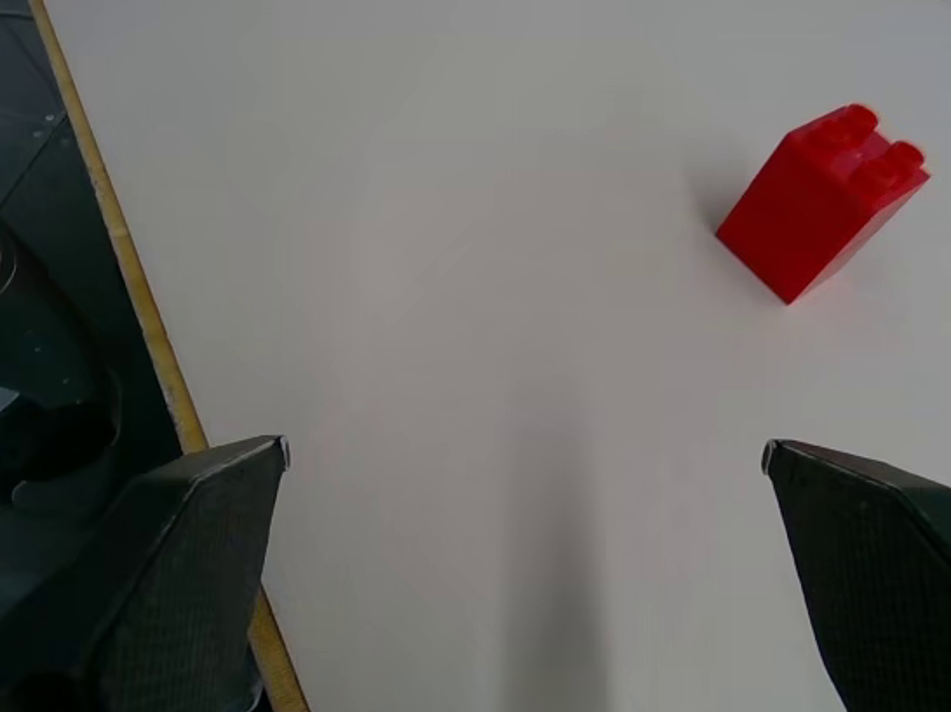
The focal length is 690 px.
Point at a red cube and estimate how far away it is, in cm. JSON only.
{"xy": [821, 201], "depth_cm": 17.0}
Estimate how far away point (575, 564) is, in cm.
14.2
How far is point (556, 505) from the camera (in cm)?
14.8
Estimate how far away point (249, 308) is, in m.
0.164
